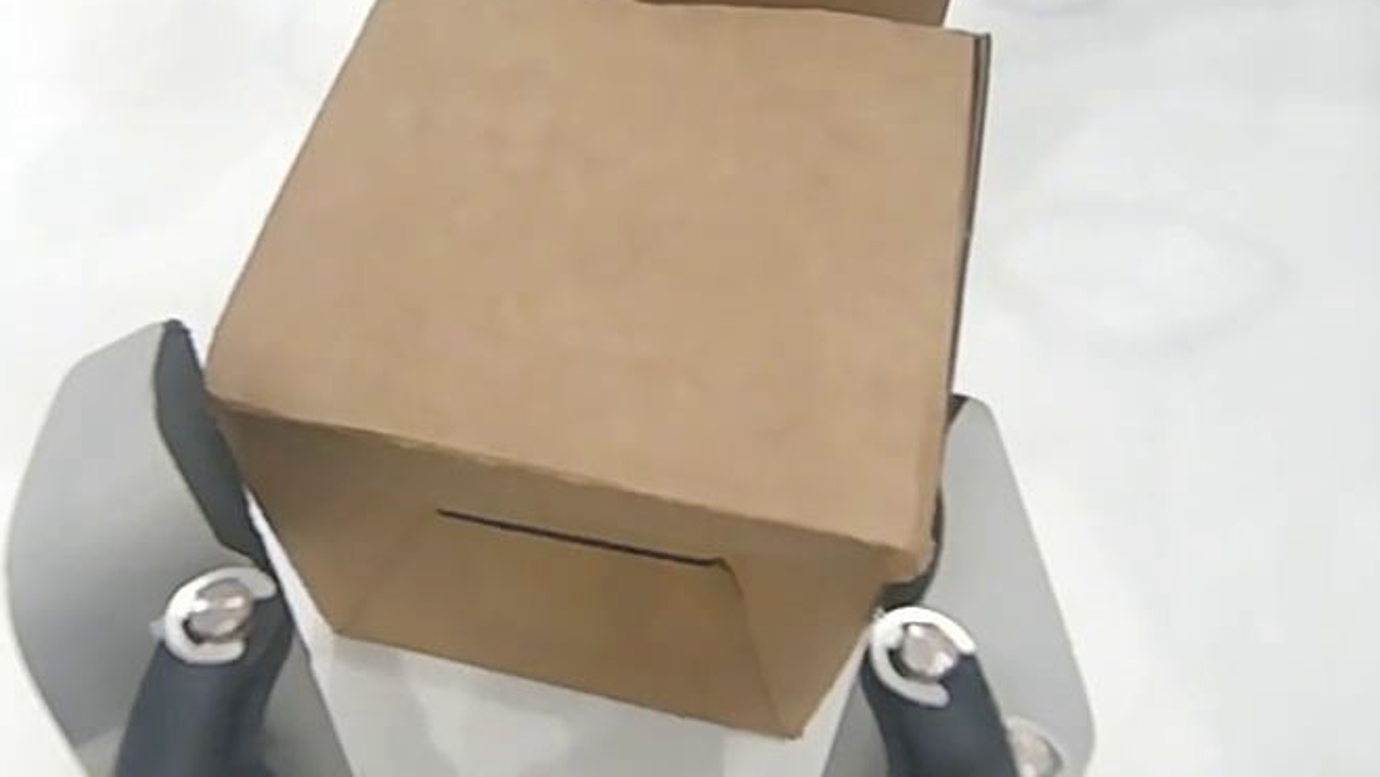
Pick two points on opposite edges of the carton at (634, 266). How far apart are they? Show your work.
Actual size ~ 8.0 cm
Opposite edges: (270, 216), (957, 312)
Size in pixels = sqrt((957 - 270)**2 + (312 - 216)**2) = 694 px
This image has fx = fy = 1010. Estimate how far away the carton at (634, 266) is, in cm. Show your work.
Depth = focal length * actual size / size in pixels = 1010 * 8.0 / 694 = 11.6 cm
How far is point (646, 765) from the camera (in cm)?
16.3
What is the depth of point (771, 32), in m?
0.14
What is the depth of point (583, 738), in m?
0.17
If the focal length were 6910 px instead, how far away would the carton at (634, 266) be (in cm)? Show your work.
Depth = focal length * actual size / size in pixels = 6910 * 8.0 / 694 = 79.7 cm
